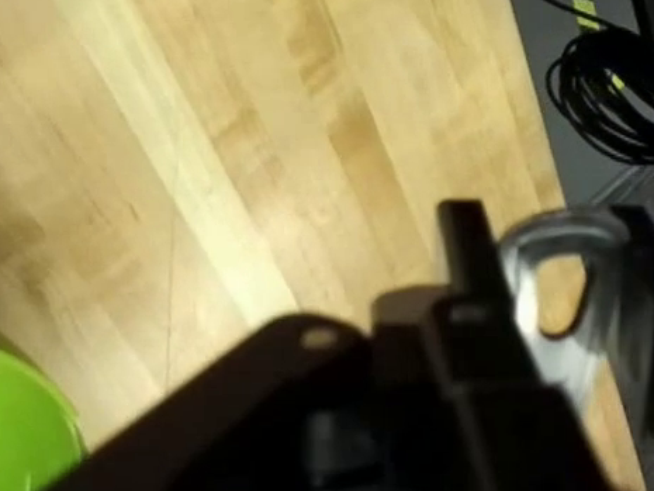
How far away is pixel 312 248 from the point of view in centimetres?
51.6

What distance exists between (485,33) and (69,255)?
235 millimetres

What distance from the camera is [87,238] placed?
44.4 cm

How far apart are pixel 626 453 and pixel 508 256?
2.169 feet

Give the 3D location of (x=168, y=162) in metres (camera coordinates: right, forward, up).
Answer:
(-0.069, 0.450, 0.036)

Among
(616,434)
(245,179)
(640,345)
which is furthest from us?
(616,434)

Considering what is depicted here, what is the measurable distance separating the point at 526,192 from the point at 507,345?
0.478 metres

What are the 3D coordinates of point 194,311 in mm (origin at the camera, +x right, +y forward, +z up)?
(-62, 491, -31)

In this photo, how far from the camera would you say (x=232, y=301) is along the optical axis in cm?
50.1

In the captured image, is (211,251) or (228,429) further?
(211,251)

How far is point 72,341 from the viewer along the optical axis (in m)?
0.461

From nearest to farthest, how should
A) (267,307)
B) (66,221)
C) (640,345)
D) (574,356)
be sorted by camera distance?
(640,345) < (574,356) < (66,221) < (267,307)

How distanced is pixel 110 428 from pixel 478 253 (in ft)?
1.237

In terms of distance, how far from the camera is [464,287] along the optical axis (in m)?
0.138

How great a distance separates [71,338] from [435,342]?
0.361 meters

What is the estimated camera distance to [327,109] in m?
0.485

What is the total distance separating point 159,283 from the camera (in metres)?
0.474

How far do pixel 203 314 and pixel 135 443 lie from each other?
394mm

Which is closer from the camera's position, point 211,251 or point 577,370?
point 577,370

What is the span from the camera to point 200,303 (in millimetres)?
491

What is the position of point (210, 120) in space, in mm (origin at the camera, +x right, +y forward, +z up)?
(-51, 453, 55)

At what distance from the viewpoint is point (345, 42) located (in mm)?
475

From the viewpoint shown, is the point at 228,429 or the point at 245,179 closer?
the point at 228,429
